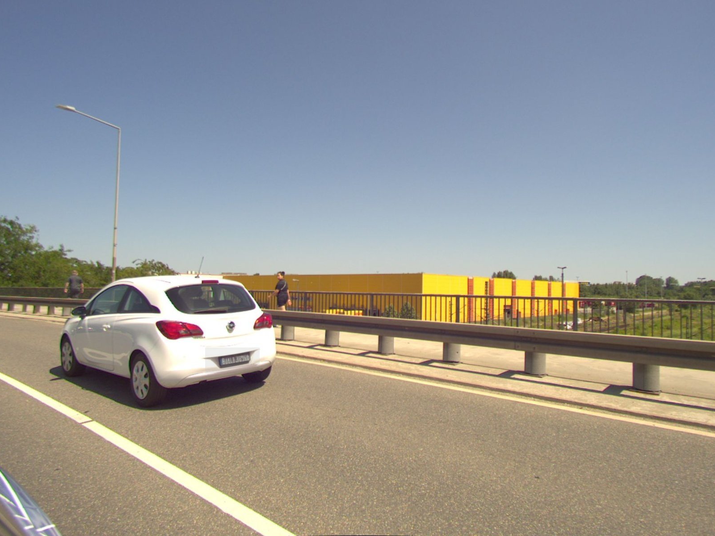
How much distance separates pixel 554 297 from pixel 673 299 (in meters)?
1.90

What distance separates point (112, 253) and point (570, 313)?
19.9 meters

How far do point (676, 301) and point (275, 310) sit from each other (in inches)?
258

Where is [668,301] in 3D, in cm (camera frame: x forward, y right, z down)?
(735, 517, 54)

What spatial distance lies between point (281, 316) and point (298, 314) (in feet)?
0.99

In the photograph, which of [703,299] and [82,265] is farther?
[82,265]

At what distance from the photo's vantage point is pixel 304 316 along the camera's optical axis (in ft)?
18.1

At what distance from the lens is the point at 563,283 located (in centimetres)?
4825

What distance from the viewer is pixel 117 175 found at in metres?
21.2

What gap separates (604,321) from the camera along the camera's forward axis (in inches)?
315

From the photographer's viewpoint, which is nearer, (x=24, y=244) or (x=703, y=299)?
(x=703, y=299)

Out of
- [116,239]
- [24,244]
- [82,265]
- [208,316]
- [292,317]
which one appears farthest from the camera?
[82,265]

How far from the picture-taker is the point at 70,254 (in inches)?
2272

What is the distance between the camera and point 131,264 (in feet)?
193

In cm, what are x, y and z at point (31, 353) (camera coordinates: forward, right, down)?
(897, -650, 165)

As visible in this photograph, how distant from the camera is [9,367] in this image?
7540 mm

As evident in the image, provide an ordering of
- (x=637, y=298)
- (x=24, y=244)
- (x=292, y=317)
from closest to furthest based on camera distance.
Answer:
(x=292, y=317) → (x=637, y=298) → (x=24, y=244)

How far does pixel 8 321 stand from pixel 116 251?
5.52m

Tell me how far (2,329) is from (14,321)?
3264 mm

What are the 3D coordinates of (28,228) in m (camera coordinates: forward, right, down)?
(44.62, -32.59, -3.79)

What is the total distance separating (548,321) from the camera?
341 inches

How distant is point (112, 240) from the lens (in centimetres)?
2083
